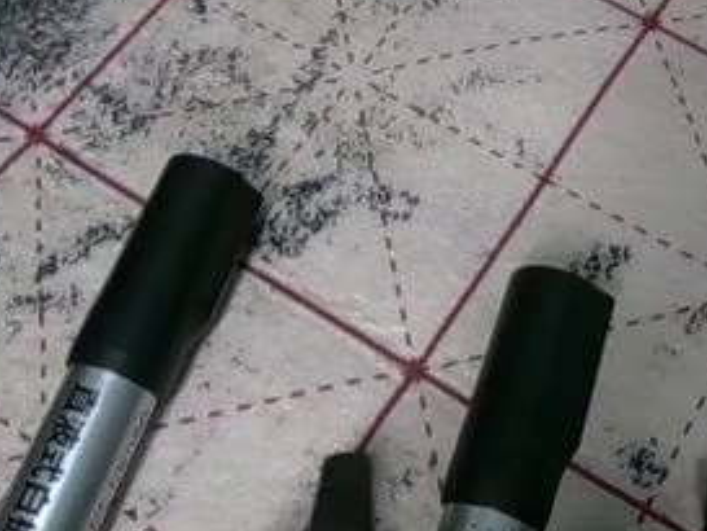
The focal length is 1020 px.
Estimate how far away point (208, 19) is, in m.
0.24
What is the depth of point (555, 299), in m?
0.18
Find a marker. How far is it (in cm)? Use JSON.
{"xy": [164, 296], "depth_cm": 18.5}
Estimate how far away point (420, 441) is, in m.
0.19
